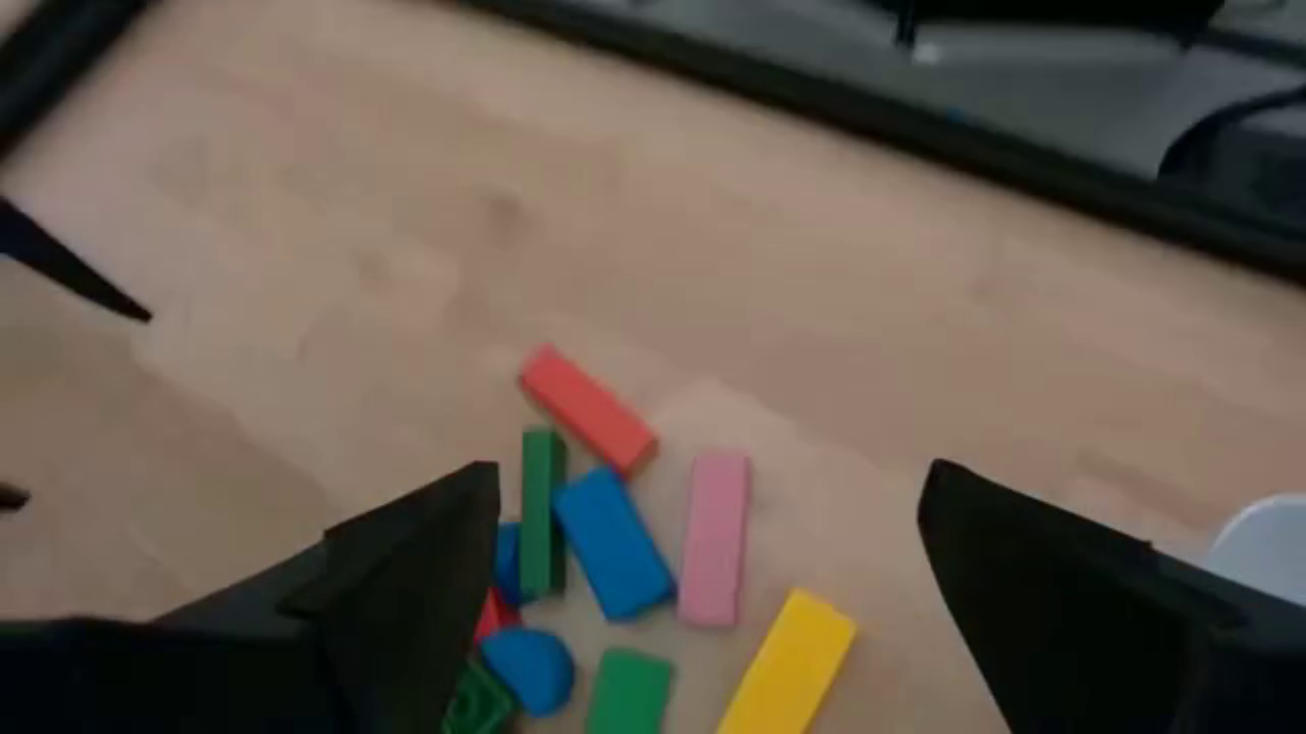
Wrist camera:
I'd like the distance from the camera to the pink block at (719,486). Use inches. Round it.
Its depth is about 12 in.

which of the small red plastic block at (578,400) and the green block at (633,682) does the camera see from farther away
The small red plastic block is further away.

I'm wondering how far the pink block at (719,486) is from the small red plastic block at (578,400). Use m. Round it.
Roughly 0.08 m in a straight line.

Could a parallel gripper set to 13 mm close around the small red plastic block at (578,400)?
No

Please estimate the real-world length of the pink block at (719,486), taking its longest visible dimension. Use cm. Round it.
I'd guess 7 cm.

